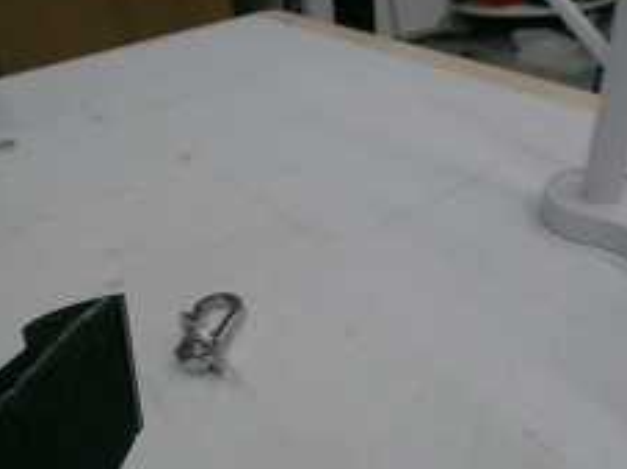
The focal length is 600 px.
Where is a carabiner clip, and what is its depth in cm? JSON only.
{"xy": [200, 351], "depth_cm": 25.4}
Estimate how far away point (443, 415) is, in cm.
22.3
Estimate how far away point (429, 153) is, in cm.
39.3
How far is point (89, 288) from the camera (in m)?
0.300
